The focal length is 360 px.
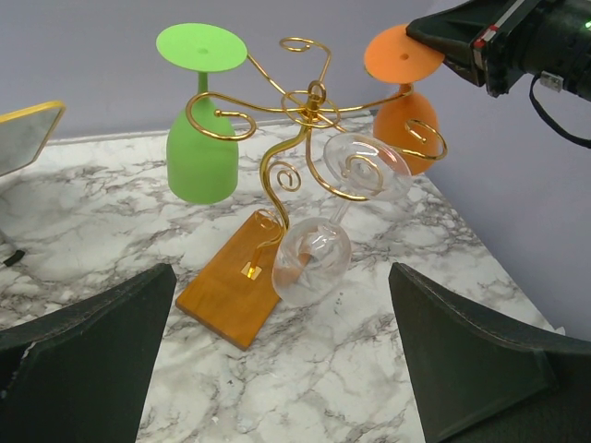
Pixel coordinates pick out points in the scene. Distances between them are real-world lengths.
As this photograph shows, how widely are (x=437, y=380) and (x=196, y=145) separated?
1.017 feet

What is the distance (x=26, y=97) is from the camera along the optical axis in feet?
1.88

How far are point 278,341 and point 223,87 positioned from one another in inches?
19.87

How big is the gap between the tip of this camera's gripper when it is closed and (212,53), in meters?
0.24

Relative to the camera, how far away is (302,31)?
2.311 feet

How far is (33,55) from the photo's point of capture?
532 millimetres

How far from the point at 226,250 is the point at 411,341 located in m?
0.48

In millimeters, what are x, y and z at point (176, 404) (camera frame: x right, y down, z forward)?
(-150, 221, 443)

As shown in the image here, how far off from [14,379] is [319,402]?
0.48 m

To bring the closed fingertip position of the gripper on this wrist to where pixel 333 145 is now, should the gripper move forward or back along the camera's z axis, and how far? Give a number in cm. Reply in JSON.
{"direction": "forward", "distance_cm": 11.3}

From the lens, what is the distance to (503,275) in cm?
72.8

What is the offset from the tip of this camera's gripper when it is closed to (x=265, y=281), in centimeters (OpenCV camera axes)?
(-4.4, 6.6, 41.0)

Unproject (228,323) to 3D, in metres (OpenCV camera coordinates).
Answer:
(-0.097, 0.135, 0.501)

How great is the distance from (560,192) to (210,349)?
26.01 inches

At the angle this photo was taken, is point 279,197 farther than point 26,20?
Yes

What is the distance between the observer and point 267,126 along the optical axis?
0.82m

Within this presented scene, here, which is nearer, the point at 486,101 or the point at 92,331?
the point at 92,331

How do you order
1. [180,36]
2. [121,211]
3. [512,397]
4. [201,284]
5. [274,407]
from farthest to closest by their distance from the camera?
1. [121,211]
2. [201,284]
3. [274,407]
4. [180,36]
5. [512,397]

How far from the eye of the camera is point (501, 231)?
0.76m

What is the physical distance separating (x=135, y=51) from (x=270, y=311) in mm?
476

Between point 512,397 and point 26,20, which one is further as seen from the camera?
point 26,20

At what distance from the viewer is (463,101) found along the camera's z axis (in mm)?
784

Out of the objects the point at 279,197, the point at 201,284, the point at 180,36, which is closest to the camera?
the point at 180,36

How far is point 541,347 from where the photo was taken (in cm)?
6.3

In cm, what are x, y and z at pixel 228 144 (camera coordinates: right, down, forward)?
(-7.1, -8.3, 36.8)

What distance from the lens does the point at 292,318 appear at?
0.55 meters

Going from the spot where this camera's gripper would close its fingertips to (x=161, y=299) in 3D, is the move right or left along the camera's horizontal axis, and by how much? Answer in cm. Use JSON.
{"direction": "left", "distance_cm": 4.5}
